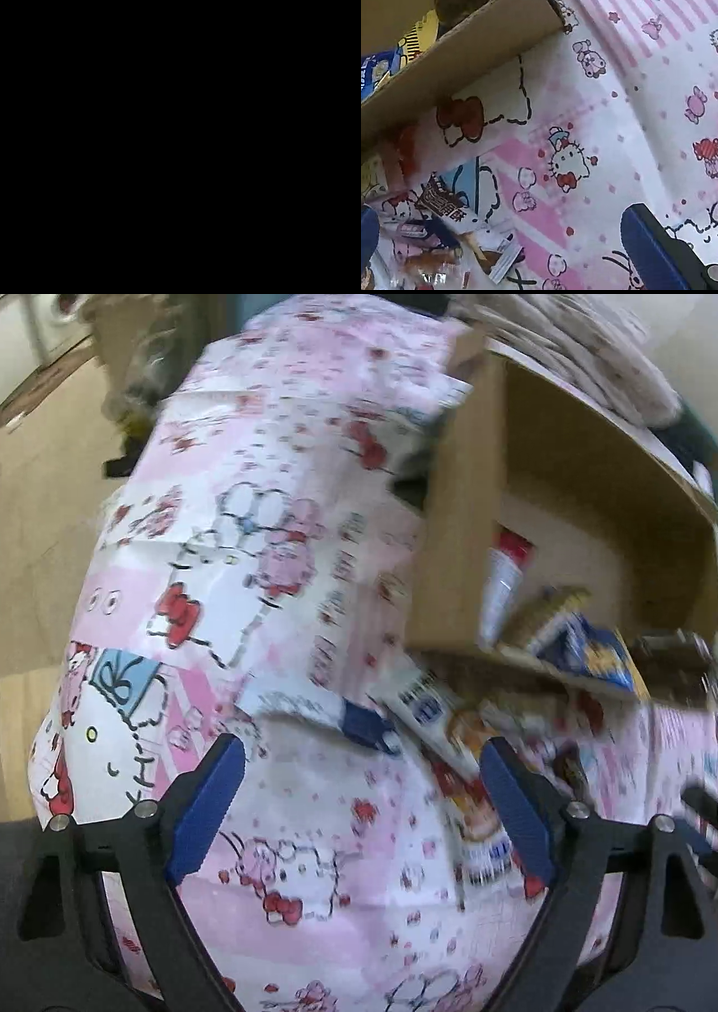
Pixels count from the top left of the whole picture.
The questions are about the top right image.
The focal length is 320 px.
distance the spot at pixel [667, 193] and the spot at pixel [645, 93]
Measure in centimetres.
~5.5 centimetres.

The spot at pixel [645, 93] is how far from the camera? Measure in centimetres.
~16.8 centimetres.

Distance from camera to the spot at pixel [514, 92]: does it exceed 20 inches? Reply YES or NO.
NO.

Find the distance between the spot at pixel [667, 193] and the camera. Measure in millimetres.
~160 millimetres.

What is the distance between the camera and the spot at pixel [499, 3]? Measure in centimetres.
~11.4 centimetres.

